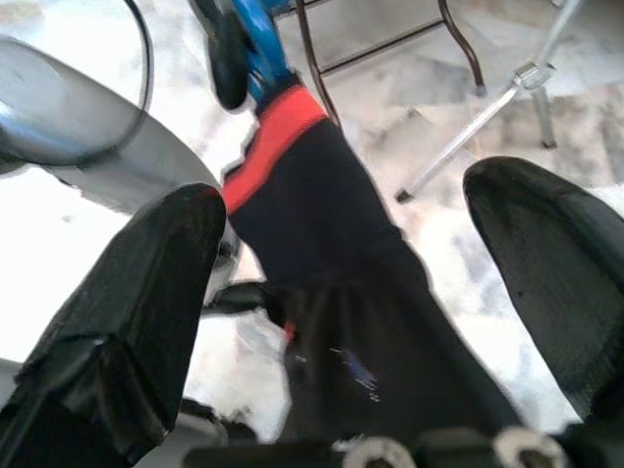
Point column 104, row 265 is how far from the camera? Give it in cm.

7 cm.

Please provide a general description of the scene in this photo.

Two dark gripper fingers frame the view from either side, with a black cloth item bearing a red band lying between them. A blue object is visible at the top of the cloth, and a rounded grey or silver form is on the left. Thin metal legs stand on the floor in the background, and parts of the image are blurred.

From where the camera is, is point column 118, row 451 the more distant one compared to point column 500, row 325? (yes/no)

No.

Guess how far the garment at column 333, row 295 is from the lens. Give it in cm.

22 cm.

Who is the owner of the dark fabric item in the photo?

It is not possible to tell from the photo who owns the dark fabric item.

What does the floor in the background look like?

The floor is pale, with a mottled, marble-like pattern in grey and brownish tones.

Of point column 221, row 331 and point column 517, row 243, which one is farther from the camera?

Point column 221, row 331.

